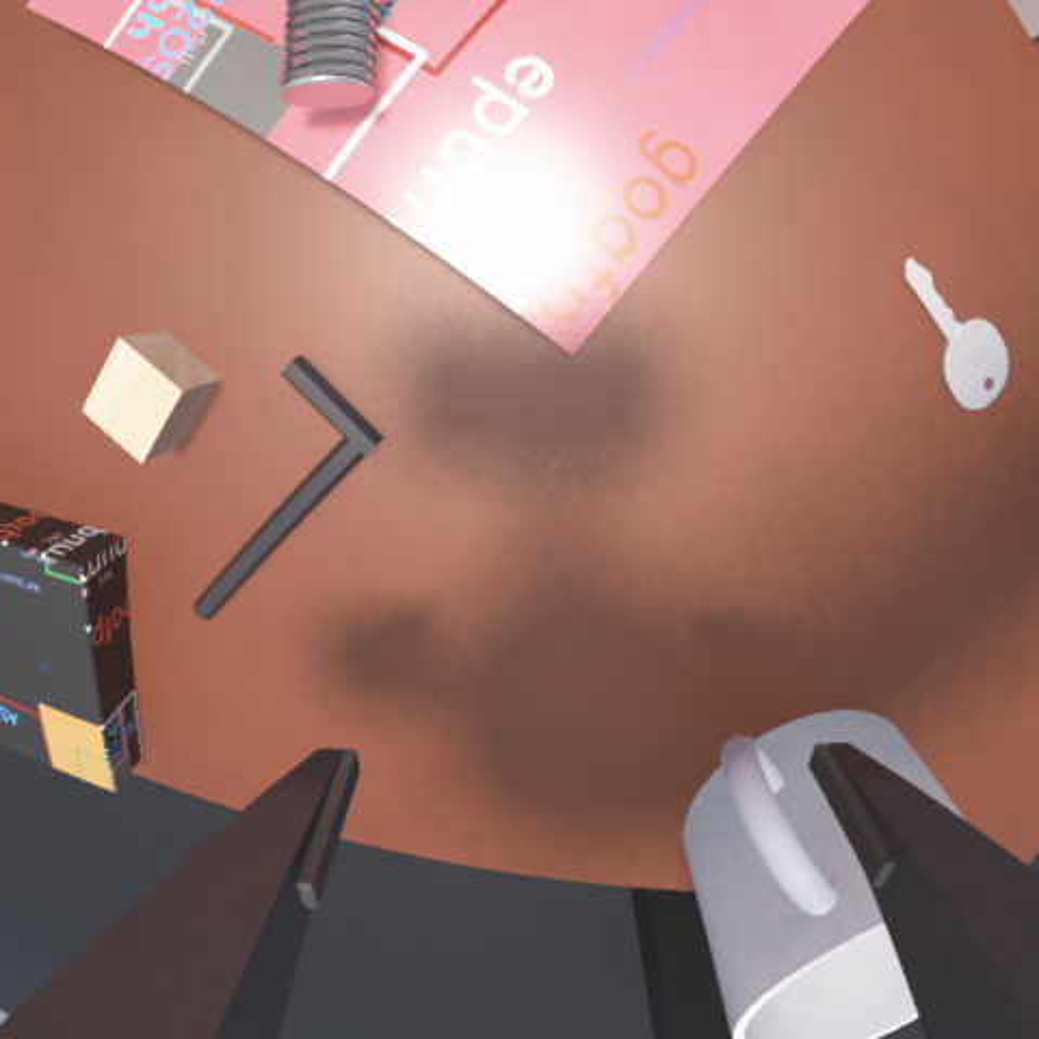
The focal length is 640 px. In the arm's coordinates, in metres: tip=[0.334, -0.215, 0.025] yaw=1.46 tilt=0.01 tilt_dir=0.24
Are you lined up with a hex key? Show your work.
Hex key: pixel (304, 492)
Spot straight below the gripper: (559, 548)
Offset right in the picture ≈ -0.065 m
Offset up in the picture ≈ 0.018 m
Picture right, in the arm's axes = (cos(yaw), sin(yaw)) = (cos(1.46), sin(1.46)) = (0.111, 0.994)
Picture up, in the arm's axes = (-sin(yaw), cos(yaw)) = (-0.994, 0.111)
Move = offset right × picture right + offset up × picture up = -0.065 × (0.111, 0.994) + 0.018 × (-0.994, 0.111) = (-0.025, -0.063) m
New position = tip + move = (0.334, -0.215) + (-0.025, -0.063) = (0.309, -0.278) m
Distance to move = √((-0.025)² + (-0.063)²) = 0.068 m
Lined up (within 0.02 m)? 0.068 ≥ 0.02, so no
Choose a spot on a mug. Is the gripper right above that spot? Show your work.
Mug: pixel (763, 914)
Spot straight below the gripper: (559, 548)
Offset right in the picture ≈ 0.055 m
Offset up in the picture ≈ -0.080 m
Picture right, in the arm's axes = (cos(yaw), sin(yaw)) = (cos(1.46), sin(1.46)) = (0.111, 0.994)
Picture up, in the arm's axes = (-sin(yaw), cos(yaw)) = (-0.994, 0.111)
Move = offset right × picture right + offset up × picture up = 0.055 × (0.111, 0.994) + (-0.080) × (-0.994, 0.111) = (0.086, 0.046) m
New position = tip + move = (0.334, -0.215) + (0.086, 0.046) = (0.420, -0.169) m
Distance to move = √(0.086² + 0.046²) = 0.098 m
Lined up (within 0.02 m)? 0.098 ≥ 0.02, so no
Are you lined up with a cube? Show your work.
Cube: pixel (150, 395)
Spot straight below the gripper: (559, 548)
Offset right in the picture ≈ -0.097 m
Offset up in the picture ≈ 0.047 m
Picture right, in the arm's axes = (cos(yaw), sin(yaw)) = (cos(1.46), sin(1.46)) = (0.111, 0.994)
Picture up, in the arm's axes = (-sin(yaw), cos(yaw)) = (-0.994, 0.111)
Move = offset right × picture right + offset up × picture up = -0.097 × (0.111, 0.994) + 0.047 × (-0.994, 0.111) = (-0.057, -0.091) m
New position = tip + move = (0.334, -0.215) + (-0.057, -0.091) = (0.277, -0.306) m
Distance to move = √((-0.057)² + (-0.091)²) = 0.107 m
Lined up (within 0.02 m)? 0.107 ≥ 0.02, so no
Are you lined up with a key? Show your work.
Key: pixel (962, 345)
Spot straight below the gripper: (559, 548)
Offset right in the picture ≈ 0.114 m
Offset up in the picture ≈ 0.062 m
Picture right, in the arm's axes = (cos(yaw), sin(yaw)) = (cos(1.46), sin(1.46)) = (0.111, 0.994)
Picture up, in the arm's axes = (-sin(yaw), cos(yaw)) = (-0.994, 0.111)
Move = offset right × picture right + offset up × picture up = 0.114 × (0.111, 0.994) + 0.062 × (-0.994, 0.111) = (-0.049, 0.120) m
New position = tip + move = (0.334, -0.215) + (-0.049, 0.120) = (0.285, -0.095) m
Distance to move = √((-0.049)² + 0.120²) = 0.130 m
Lined up (within 0.02 m)? 0.130 ≥ 0.02, so no
